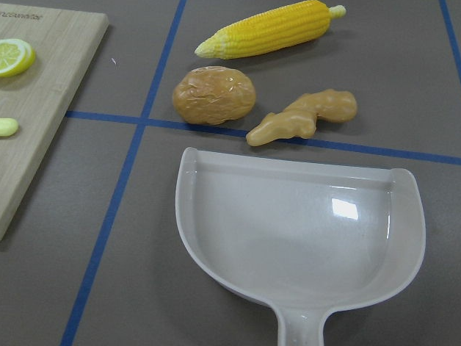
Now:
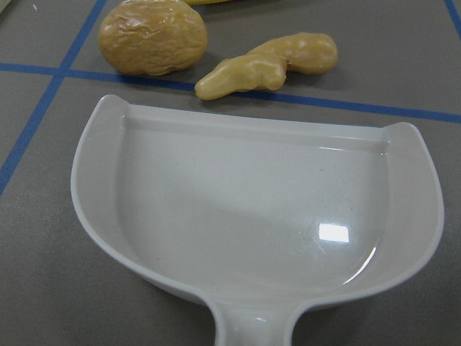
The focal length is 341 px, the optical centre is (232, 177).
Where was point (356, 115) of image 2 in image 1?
[370, 158]
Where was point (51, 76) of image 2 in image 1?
[135, 125]
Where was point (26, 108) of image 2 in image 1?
[121, 152]
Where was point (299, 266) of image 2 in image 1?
[324, 277]
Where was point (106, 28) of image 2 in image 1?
[181, 94]
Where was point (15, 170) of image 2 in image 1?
[121, 203]
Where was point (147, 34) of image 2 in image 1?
[213, 100]
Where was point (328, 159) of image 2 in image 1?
[347, 195]
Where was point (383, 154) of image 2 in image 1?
[389, 192]
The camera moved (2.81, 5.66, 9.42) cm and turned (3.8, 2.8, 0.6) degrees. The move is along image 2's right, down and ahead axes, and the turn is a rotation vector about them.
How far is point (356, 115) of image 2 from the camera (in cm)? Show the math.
In image 1: (370, 158)
Lens distortion: small
Corrected for the turn = (370, 158) rotated by (-3.8, -2.8, -0.6) degrees = (351, 179)
Shift in y = 179 − 115 = 64 px
Pixels from centre = 179 − 177 = 2 px
Depth = (focal length × move down − pixels from centre × move ahead) ÷ shift = (341 × 5.66 − 2 × 9.42) ÷ 64 = (1930.06 − 18.84) ÷ 64 = 1911.22 ÷ 64 = 29.9 cm
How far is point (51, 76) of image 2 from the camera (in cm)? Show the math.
In image 1: (135, 125)
Lens distortion: small
Corrected for the turn = (135, 125) rotated by (-3.8, -2.8, -0.6) degrees = (117, 148)
Shift in y = 148 − 76 = 72 px
Pixels from centre = 148 − 177 = -29 px
Depth = (focal length × move down − pixels from centre × move ahead) ÷ shift = (341 × 5.66 − (-29) × 9.42) ÷ 72 = (1930.06 − (-273.18)) ÷ 72 = 2203.24 ÷ 72 = 30.6 cm
